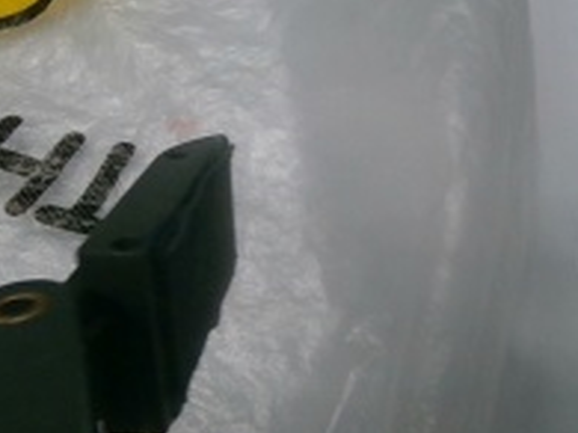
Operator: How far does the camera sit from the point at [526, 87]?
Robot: Estimated at 5.8in.
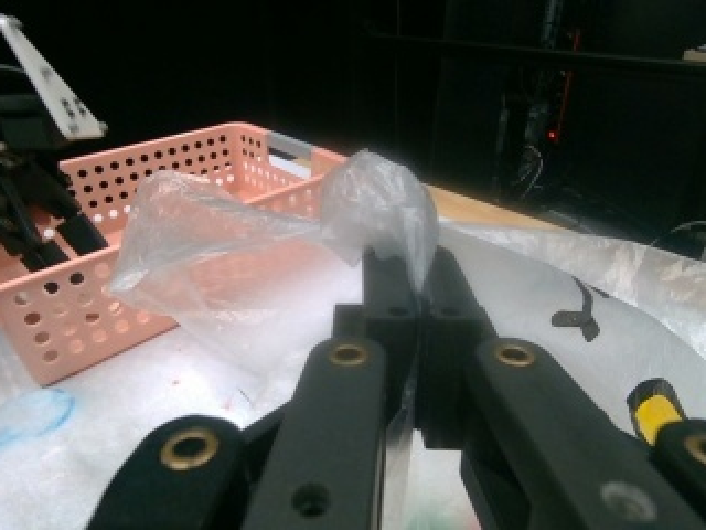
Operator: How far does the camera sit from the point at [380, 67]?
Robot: Estimated at 56.0in.
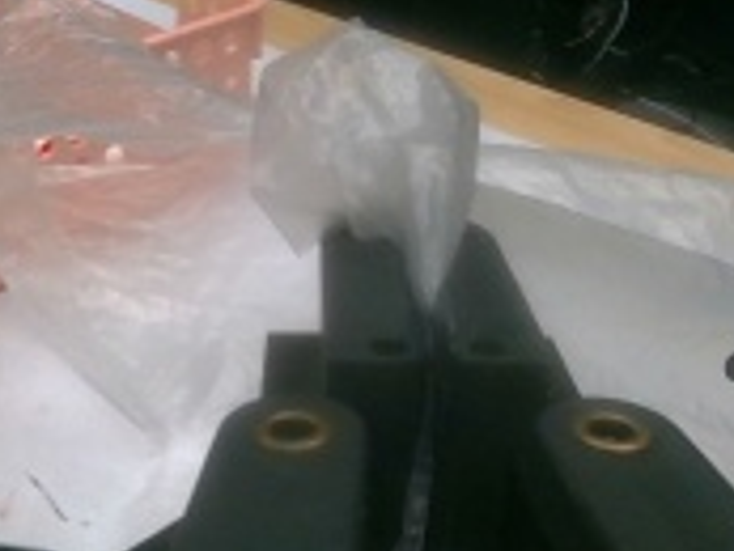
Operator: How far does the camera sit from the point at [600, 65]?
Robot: Estimated at 77.9in.
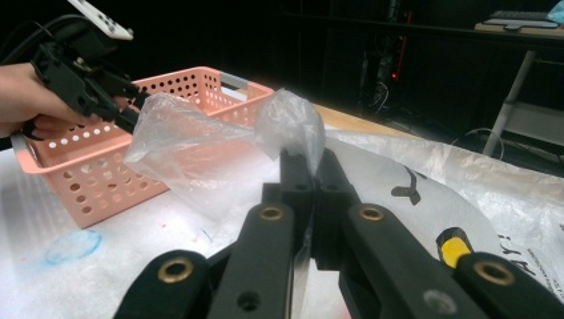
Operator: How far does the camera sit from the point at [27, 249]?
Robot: Estimated at 11.2in.
